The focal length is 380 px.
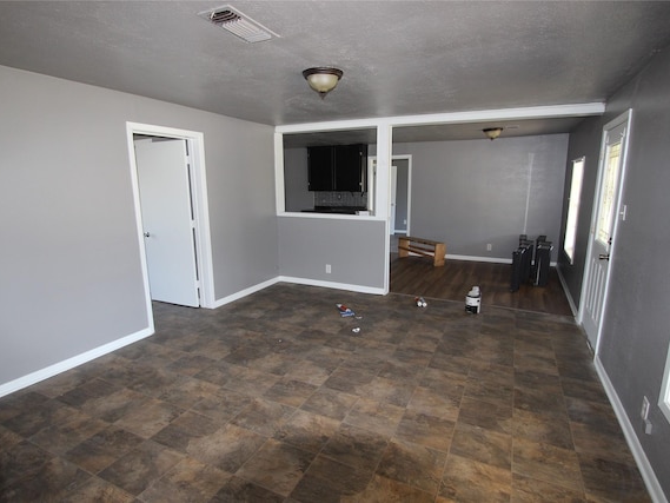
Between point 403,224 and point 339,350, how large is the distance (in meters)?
7.41

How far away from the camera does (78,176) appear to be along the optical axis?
9.89 feet

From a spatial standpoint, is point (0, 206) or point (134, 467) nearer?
point (134, 467)

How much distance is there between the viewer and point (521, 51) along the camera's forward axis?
7.46 feet

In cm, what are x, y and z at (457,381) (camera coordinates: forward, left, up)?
(291, -94, -99)

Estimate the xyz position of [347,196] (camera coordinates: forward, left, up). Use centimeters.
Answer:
(824, -28, 120)

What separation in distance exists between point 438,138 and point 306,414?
558 cm

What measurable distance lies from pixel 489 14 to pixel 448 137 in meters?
4.96

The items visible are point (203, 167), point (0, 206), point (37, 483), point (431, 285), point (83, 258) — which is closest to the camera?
point (37, 483)

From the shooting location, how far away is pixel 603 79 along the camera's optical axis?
9.64 feet

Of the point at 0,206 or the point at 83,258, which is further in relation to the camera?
the point at 83,258

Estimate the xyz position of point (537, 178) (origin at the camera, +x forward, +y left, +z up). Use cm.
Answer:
(658, -350, 126)

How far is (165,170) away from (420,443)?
3.80m

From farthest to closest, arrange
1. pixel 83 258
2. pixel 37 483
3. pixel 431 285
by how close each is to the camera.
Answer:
pixel 431 285 → pixel 83 258 → pixel 37 483

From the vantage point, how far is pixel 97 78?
283 centimetres

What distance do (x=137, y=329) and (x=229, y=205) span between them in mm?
1778

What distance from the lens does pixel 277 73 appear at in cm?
271

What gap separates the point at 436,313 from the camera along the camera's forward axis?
436 centimetres

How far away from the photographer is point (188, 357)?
130 inches

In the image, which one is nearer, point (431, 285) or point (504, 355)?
point (504, 355)

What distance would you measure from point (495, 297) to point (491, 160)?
300cm

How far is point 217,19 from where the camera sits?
5.93 feet

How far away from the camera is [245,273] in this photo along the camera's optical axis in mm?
5042
